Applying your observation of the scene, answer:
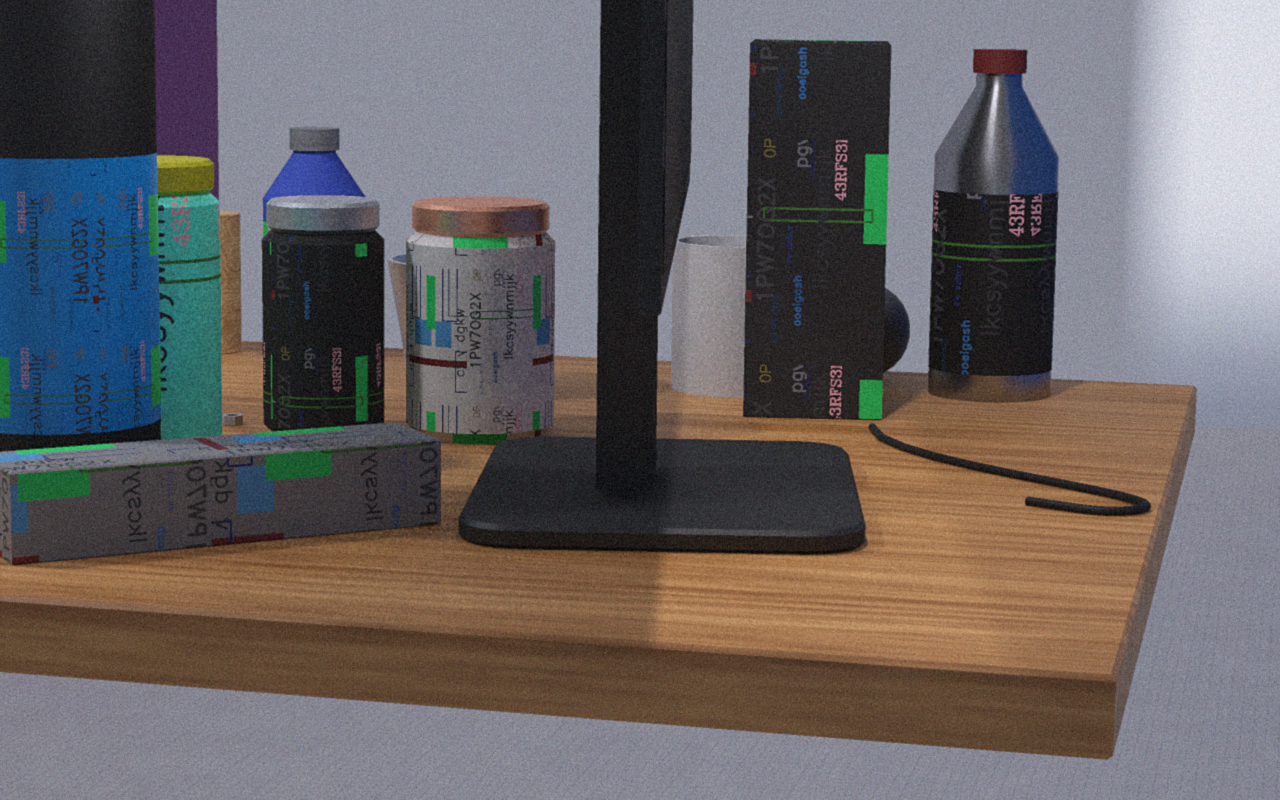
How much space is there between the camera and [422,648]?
0.970 metres

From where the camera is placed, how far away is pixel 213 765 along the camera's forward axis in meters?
3.204

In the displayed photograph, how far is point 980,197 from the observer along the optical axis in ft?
4.872

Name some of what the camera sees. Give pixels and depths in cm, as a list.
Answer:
- box (816, 228): 142.1 cm

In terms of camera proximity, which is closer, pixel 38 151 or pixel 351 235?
pixel 38 151

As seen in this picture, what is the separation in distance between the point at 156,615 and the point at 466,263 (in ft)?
1.236

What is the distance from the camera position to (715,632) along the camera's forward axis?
96.5cm

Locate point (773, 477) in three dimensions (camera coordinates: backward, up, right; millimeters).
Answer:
(-1212, -35, 60)

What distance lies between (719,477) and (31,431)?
0.996ft

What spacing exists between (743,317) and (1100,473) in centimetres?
28.0

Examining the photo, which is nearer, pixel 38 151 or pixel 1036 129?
pixel 38 151

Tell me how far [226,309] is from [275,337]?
0.317 metres

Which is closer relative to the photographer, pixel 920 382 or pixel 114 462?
pixel 114 462

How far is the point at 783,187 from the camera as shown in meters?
1.419

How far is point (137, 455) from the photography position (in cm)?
109.3

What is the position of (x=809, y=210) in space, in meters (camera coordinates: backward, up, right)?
(-1.420, 0.100, 0.089)

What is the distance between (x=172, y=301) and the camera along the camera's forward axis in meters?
1.234

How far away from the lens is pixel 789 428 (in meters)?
1.406
